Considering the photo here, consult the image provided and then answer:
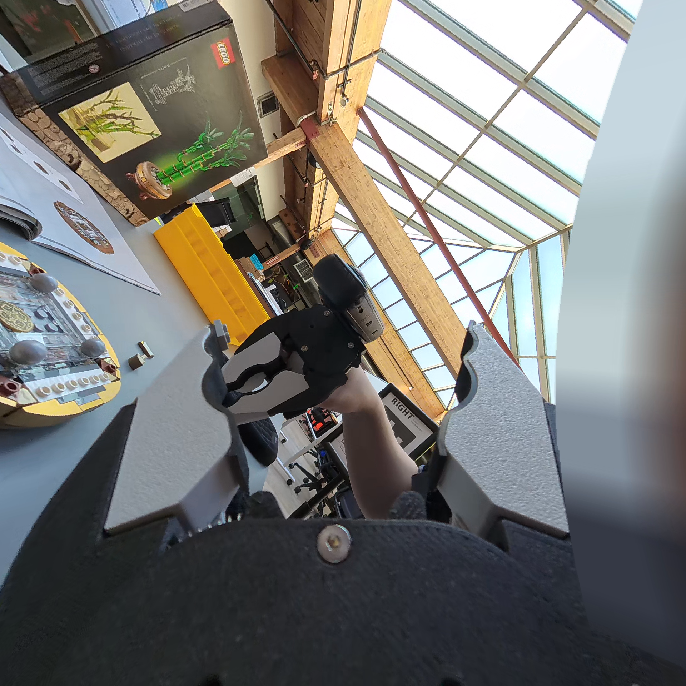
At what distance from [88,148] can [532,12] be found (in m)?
4.932

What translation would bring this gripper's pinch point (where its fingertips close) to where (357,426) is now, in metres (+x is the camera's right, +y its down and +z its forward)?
(0.019, 0.115, 0.197)

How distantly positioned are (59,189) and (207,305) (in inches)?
11.83

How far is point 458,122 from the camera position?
179.98 inches

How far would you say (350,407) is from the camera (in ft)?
1.040

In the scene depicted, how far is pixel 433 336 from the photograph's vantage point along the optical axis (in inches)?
193.56

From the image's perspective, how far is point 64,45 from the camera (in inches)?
123.65

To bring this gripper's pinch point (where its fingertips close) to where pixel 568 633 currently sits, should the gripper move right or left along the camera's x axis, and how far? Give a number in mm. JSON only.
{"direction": "right", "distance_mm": 32}

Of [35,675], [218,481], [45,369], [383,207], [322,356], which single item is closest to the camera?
[35,675]

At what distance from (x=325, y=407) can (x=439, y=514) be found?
17.3 cm

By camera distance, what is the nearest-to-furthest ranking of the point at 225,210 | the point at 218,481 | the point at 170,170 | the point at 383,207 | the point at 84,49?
1. the point at 218,481
2. the point at 84,49
3. the point at 170,170
4. the point at 225,210
5. the point at 383,207

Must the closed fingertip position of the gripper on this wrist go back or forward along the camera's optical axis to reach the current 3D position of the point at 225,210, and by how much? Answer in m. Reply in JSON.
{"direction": "forward", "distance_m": 2.309}

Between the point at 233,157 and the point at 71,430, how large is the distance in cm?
49.5

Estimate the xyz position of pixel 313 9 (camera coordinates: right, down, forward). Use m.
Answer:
(-0.388, -4.342, 3.747)

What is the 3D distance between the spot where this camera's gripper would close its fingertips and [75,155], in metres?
0.447

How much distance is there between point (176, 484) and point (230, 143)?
21.62 inches

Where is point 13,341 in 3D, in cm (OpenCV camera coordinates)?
(-13.6, -0.1, 11.9)

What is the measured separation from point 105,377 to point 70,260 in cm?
14.8

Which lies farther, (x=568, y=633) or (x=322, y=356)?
(x=322, y=356)

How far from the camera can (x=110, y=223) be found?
0.378m

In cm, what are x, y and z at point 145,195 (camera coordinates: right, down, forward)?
(-30.7, -23.0, 44.7)

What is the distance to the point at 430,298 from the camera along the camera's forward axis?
490.7cm

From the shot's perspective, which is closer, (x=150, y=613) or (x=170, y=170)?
(x=150, y=613)

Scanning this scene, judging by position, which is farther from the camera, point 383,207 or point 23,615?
point 383,207

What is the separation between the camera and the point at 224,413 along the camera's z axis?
0.264 ft

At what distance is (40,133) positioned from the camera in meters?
0.322

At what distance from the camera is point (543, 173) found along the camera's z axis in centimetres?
459.0
